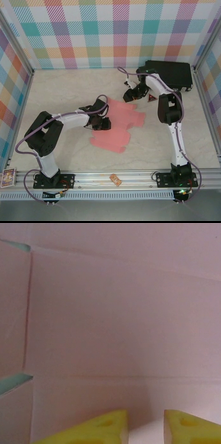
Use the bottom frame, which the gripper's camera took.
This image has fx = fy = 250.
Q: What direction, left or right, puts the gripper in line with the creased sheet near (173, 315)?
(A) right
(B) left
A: (A) right
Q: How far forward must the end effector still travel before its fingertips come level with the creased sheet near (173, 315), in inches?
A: 0.7 in.
